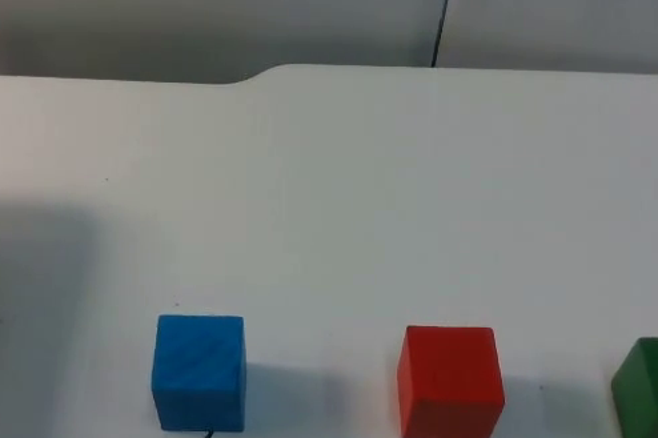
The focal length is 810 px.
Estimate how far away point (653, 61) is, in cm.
65.8
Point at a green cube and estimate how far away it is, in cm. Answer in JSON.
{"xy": [657, 396], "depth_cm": 41.7}
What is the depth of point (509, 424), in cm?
45.9
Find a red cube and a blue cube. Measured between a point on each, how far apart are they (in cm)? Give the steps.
Red cube: pixel (449, 385), depth ~ 41.7 cm
Blue cube: pixel (199, 372), depth ~ 42.3 cm
Difference across the image ~ 12.9 cm
Depth difference = 42.3 - 41.7 = 0.6 cm
Distance = sqrt(difference across the image**2 + depth difference**2) = sqrt(12.9**2 + 0.6**2) = 12.9 cm
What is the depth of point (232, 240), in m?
0.541
